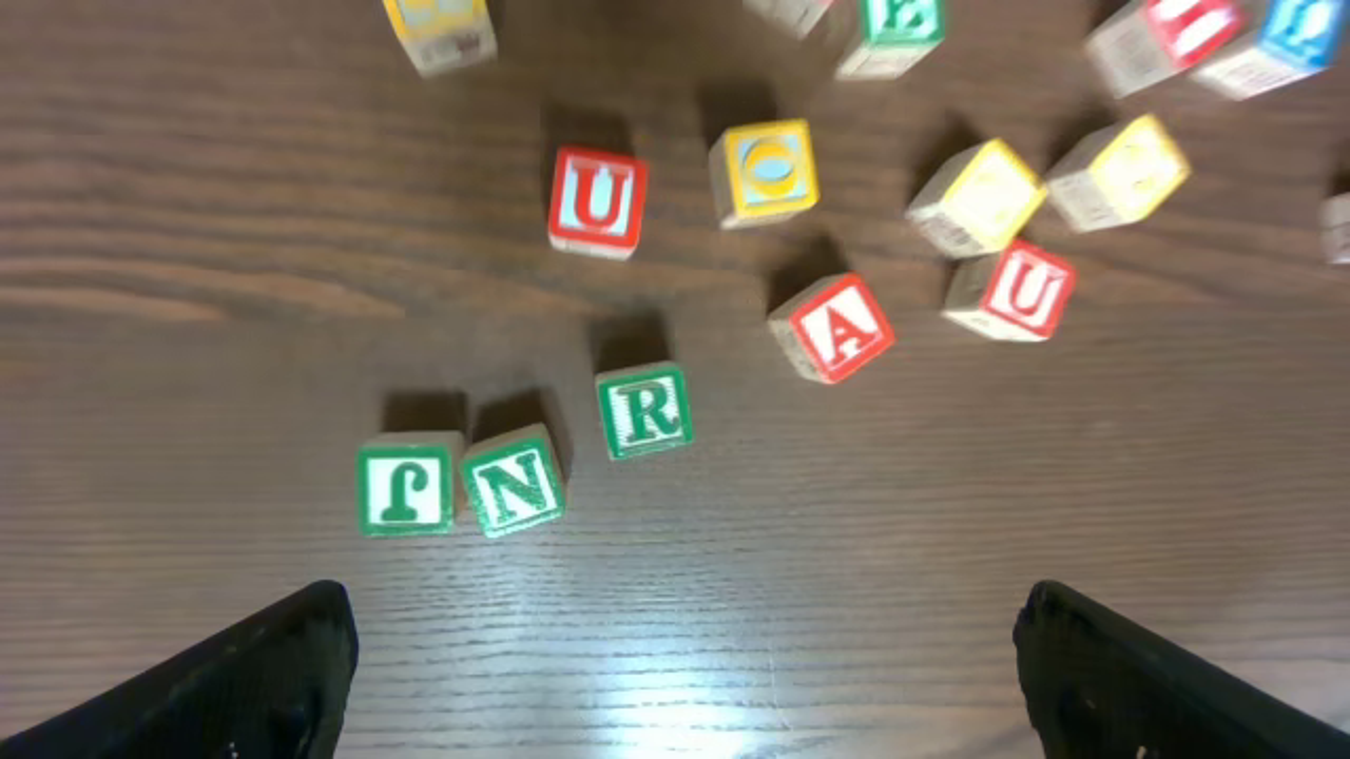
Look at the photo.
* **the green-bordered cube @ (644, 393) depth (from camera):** 24 cm
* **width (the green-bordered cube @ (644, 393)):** 3 cm
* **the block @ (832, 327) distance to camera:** 24 cm
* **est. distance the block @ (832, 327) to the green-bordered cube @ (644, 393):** 7 cm
